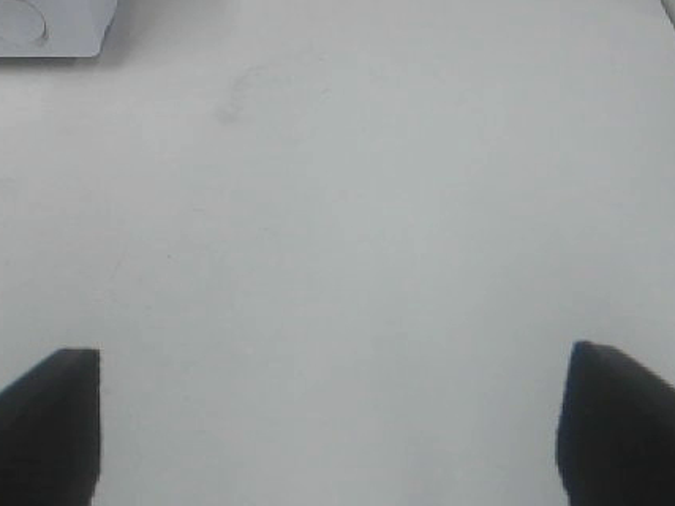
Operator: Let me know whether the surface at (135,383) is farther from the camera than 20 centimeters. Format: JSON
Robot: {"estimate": true}
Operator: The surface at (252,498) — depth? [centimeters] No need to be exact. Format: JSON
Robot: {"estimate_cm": 36}
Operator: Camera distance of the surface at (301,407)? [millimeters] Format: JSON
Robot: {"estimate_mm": 383}
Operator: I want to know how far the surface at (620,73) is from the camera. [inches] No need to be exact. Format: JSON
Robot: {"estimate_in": 21}
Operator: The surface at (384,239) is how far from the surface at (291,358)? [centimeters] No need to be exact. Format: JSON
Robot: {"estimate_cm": 9}
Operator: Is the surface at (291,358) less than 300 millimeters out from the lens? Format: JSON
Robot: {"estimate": false}
